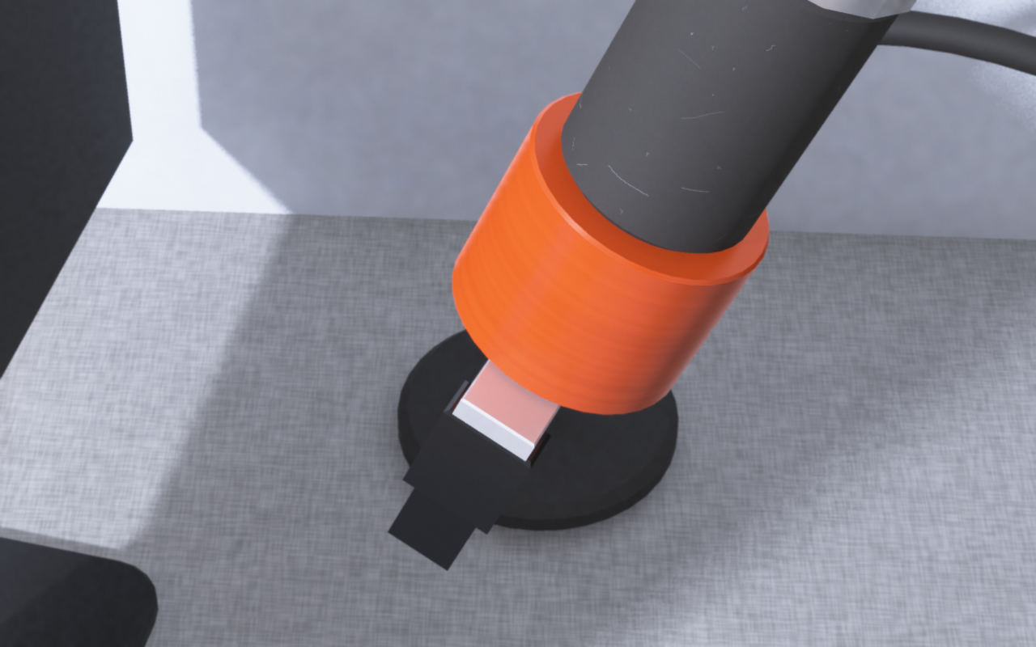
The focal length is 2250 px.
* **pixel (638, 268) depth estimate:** 489 millimeters
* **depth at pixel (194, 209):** 1201 millimeters
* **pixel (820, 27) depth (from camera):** 449 millimeters
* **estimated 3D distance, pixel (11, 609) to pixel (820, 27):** 640 millimeters
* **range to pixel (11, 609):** 991 millimeters
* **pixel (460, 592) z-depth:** 1019 millimeters
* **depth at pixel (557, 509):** 1036 millimeters
